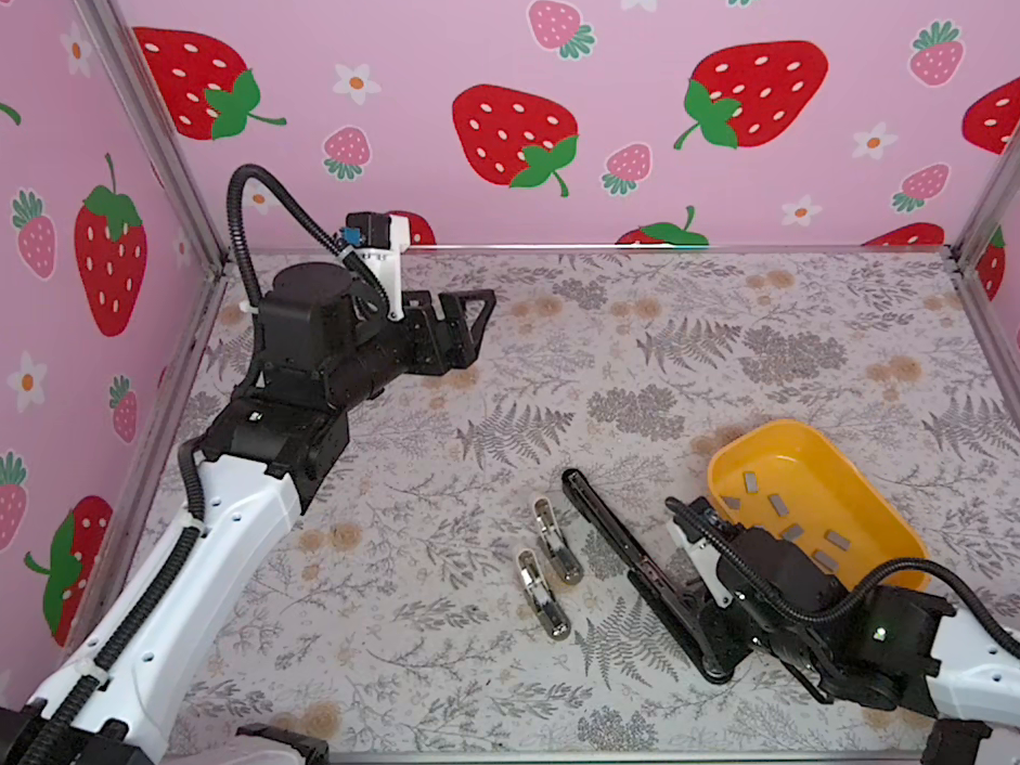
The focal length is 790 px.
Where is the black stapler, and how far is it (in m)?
(647, 578), 0.882 m
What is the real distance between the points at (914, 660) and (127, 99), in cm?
105.9
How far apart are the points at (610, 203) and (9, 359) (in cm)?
78.5
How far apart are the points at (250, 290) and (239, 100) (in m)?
0.614
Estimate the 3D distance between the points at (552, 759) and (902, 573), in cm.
40.9
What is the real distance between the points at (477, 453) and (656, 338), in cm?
30.9
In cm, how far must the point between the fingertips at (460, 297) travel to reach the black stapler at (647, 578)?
38.3
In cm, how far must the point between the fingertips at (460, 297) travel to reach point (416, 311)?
11.2
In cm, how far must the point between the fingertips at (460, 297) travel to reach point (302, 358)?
22.5
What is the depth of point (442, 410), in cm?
105.7
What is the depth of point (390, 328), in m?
0.669
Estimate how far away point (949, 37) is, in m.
1.008
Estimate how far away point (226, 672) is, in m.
0.845
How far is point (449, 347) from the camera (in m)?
0.689
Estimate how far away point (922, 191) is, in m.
1.190
